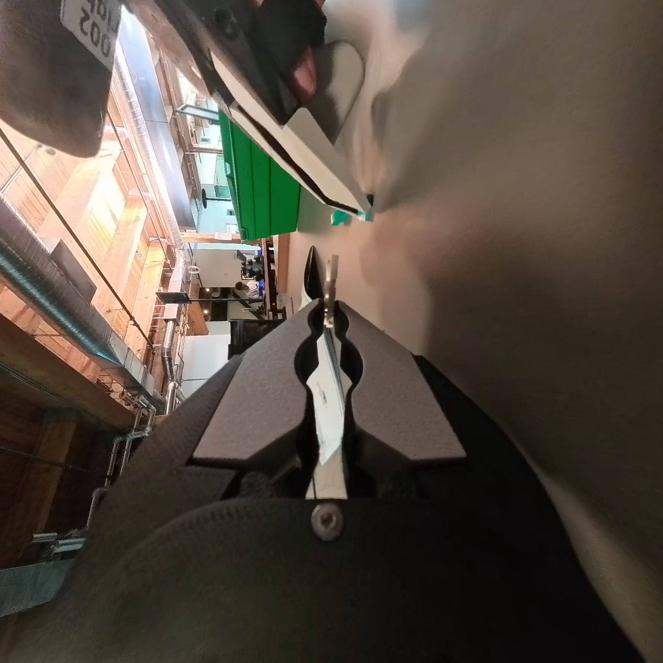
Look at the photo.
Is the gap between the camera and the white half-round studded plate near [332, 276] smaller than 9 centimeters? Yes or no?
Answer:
No.
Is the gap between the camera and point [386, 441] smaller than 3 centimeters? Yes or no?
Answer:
No.
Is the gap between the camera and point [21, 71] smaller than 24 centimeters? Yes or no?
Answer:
Yes.
